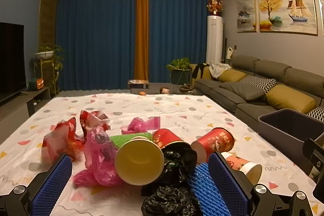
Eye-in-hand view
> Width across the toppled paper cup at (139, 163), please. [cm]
Somewhere near 7.4 centimeters.
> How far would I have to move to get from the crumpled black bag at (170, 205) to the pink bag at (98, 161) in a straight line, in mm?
roughly 130 millimeters
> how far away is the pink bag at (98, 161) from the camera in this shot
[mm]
It's 247 millimeters away.
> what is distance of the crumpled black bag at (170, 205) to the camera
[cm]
Close to 17.3 centimeters.
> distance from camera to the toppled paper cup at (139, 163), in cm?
Maybe 23.4 centimeters.
